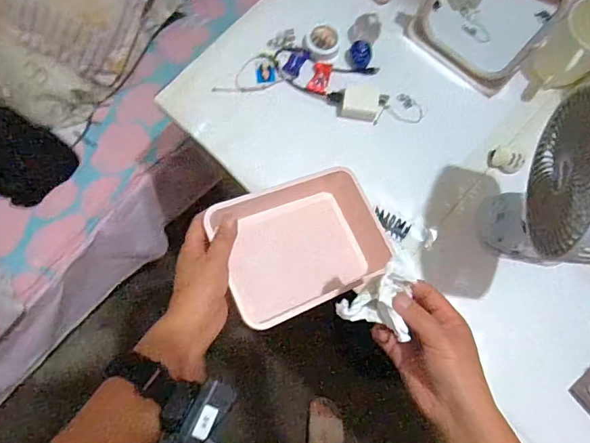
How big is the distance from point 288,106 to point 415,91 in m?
0.189

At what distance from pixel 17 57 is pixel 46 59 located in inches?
2.37

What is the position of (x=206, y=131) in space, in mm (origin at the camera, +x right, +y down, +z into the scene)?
(-126, -129, 632)

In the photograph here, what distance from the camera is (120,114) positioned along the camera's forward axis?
0.962 meters

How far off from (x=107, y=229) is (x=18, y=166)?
0.226 metres

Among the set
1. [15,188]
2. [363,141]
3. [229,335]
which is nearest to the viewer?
[229,335]

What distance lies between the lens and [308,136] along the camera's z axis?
0.642 m

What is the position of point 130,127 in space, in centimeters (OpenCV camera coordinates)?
(-36.1, -20.6, 96.6)

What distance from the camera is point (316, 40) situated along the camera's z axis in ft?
2.163

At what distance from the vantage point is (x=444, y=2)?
2.494ft

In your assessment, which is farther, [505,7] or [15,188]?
[15,188]

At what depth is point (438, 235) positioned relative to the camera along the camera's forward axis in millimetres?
623

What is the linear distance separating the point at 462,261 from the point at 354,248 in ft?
0.535

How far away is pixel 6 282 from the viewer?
2.752 ft

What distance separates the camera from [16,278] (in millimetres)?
861

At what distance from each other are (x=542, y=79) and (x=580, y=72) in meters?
0.054

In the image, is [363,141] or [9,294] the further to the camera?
[9,294]

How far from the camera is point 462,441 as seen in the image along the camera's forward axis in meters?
0.365

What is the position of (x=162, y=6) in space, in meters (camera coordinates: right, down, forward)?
(-0.284, -0.461, 0.947)

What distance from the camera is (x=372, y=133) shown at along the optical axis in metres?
0.650

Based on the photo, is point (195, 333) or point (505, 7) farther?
point (505, 7)

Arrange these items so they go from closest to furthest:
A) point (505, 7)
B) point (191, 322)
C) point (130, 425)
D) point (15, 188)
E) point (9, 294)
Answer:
point (130, 425) < point (191, 322) < point (505, 7) < point (9, 294) < point (15, 188)

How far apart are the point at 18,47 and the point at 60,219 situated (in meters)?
0.346
